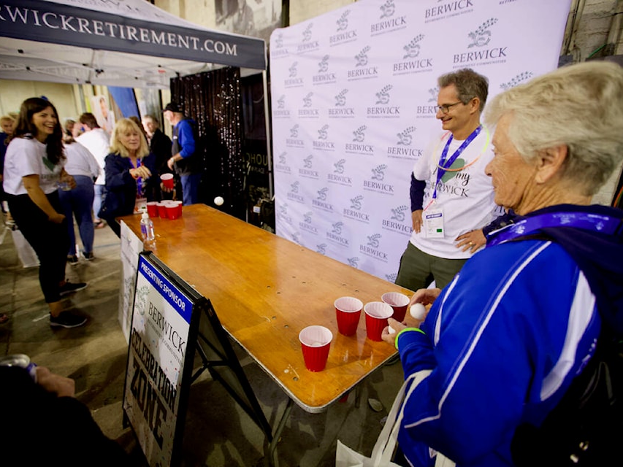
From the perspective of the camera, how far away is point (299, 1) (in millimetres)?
4097

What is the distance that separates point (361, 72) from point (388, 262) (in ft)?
6.15

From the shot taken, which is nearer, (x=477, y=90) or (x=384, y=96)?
(x=477, y=90)

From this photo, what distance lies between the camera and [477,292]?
63cm

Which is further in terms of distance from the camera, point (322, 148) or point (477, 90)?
point (322, 148)

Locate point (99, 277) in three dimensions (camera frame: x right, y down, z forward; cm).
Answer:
(-249, 52, 365)

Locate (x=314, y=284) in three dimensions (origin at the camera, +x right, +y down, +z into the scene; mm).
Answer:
(16, 264, 1586)

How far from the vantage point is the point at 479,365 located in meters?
0.59

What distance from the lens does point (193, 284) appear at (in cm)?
158

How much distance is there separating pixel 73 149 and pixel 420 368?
452 cm

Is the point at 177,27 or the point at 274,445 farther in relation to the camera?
the point at 177,27

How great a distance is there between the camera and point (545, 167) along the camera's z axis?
0.68 meters

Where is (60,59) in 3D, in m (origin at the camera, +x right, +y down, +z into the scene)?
(-3.70, -2.58, 4.58)

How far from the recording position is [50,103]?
2.35m

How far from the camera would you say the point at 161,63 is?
5191 millimetres

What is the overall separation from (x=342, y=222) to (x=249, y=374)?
1920mm

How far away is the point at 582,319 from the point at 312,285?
3.67 feet

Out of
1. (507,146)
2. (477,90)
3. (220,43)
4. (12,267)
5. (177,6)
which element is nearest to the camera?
(507,146)

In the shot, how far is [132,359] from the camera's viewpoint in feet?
5.22

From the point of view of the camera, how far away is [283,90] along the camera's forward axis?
387 cm

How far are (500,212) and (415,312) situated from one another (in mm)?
1540

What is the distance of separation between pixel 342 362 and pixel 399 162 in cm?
219

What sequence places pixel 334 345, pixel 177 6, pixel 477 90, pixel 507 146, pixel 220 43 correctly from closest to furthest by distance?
pixel 507 146
pixel 334 345
pixel 477 90
pixel 220 43
pixel 177 6
